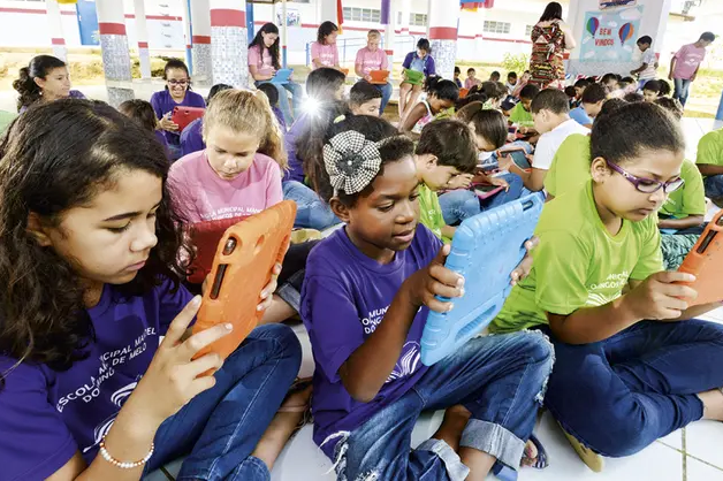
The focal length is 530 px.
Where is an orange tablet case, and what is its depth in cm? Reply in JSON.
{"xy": [243, 274], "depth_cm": 63.6}
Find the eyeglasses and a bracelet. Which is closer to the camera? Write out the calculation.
Eyeglasses: at (646, 182), depth: about 98.3 cm
Bracelet: at (122, 463), depth: about 63.0 cm
Depths: 63.0 < 98.3
Closer to the camera: bracelet
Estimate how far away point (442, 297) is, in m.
0.683
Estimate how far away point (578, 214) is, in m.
1.000
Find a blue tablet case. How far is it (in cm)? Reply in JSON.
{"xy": [481, 273], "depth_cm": 73.7}
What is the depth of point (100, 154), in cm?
66.2
